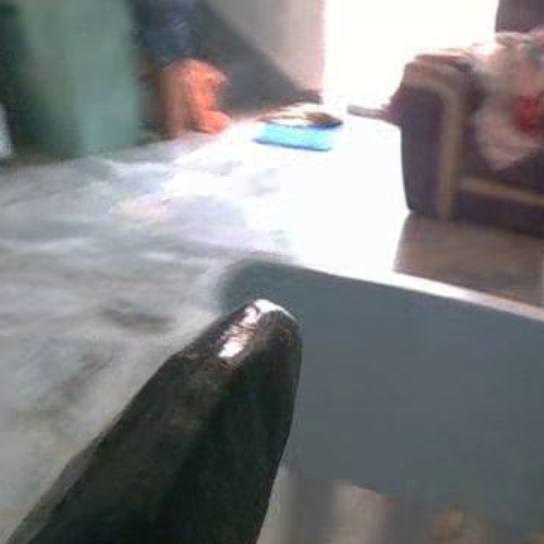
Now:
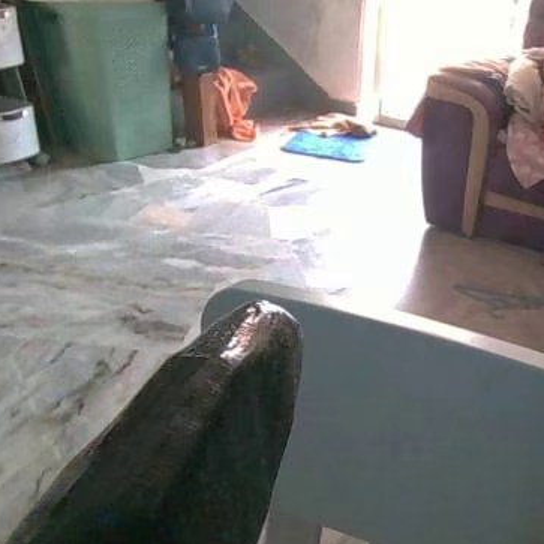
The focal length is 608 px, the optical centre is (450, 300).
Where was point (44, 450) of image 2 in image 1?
[36, 443]
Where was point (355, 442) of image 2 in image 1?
[366, 400]
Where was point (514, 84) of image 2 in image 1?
[486, 68]
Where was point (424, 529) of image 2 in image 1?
[433, 478]
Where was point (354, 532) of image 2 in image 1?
[366, 486]
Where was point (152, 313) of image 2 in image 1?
[134, 307]
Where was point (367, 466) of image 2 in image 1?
[378, 422]
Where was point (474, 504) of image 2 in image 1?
[479, 451]
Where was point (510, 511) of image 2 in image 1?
[513, 455]
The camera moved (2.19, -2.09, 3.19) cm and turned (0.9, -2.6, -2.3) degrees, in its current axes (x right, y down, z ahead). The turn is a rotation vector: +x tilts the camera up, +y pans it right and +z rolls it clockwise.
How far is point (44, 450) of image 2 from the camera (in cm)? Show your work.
Same point in image 1: (36, 443)
Lens distortion: small
Corrected for the turn = (36, 443) rotated by (-0.9, 2.6, 2.3) degrees = (68, 433)
Parallax in x = 68 - 44 = 24 px
Pixels from centre = 68 - 450 = -382 px
Depth = (focal length * move right - pixels from centre * move ahead) / parallax = (608 * 2.19 - (-382) * 3.19) / 24 = (1331.52 - (-1218.58)) / 24 = 2550.1 / 24 = 106.3 cm
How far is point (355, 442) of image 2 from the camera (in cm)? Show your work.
Same point in image 1: (366, 400)
Lens distortion: small
Corrected for the turn = (366, 400) rotated by (-0.9, 2.6, 2.3) degrees = (390, 406)
Parallax in y = 406 - 442 = -36 px
Pixels from centre = 406 - 300 = 106 px
Depth = (focal length * move down - pixels from centre * move ahead) / parallax = (608 * (-2.09) - 106 * 3.19) / (-36) = (-1270.72 - 338.14) / (-36) = -1608.86 / (-36) = 44.7 cm
